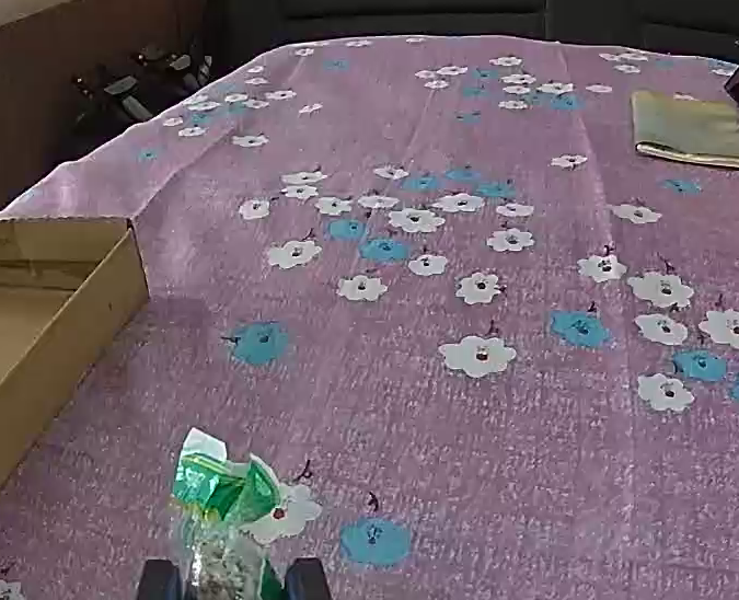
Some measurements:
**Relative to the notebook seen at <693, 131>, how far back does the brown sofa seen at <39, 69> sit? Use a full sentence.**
The brown sofa seen at <39, 69> sits deeper in the scene than the notebook seen at <693, 131>, by 34.4 inches.

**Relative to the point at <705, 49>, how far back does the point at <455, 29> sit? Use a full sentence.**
The point at <455, 29> sits deeper in the scene than the point at <705, 49>, by 8.9 inches.

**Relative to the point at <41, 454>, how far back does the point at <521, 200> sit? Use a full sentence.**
The point at <521, 200> sits deeper in the scene than the point at <41, 454>, by 4.6 inches.

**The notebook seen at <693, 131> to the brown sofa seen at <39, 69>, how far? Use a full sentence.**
The notebook seen at <693, 131> and the brown sofa seen at <39, 69> sit about 51.8 inches from each other.

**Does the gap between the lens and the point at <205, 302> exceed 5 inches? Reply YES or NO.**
YES

